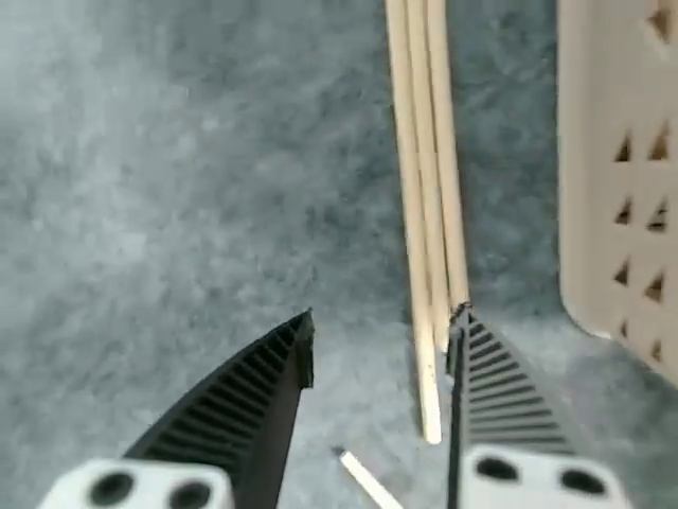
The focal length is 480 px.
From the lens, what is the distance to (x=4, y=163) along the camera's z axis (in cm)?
16.7

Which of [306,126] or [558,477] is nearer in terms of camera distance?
[558,477]

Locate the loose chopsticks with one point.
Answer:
(428,211)

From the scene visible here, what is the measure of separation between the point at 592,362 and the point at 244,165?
13.0 cm

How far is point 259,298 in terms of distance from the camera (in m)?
0.165

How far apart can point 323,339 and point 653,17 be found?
12.4 centimetres

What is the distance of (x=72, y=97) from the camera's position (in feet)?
0.523

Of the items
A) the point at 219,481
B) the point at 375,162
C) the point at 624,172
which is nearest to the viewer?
the point at 219,481

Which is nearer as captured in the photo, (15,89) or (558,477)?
(558,477)

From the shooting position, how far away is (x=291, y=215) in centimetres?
15.8

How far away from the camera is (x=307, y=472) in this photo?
176mm

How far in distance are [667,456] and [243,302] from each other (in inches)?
6.00

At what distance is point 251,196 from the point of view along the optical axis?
0.158 meters

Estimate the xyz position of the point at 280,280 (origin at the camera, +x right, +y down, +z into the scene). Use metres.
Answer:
(-0.020, 0.009, 0.163)

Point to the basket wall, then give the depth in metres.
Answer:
[625,159], 0.112 metres

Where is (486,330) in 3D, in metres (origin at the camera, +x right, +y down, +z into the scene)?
(0.035, 0.018, 0.114)

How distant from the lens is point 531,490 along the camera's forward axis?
73 millimetres

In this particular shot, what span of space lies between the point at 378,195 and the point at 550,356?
0.077 m

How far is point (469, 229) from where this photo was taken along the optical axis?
15.3 cm
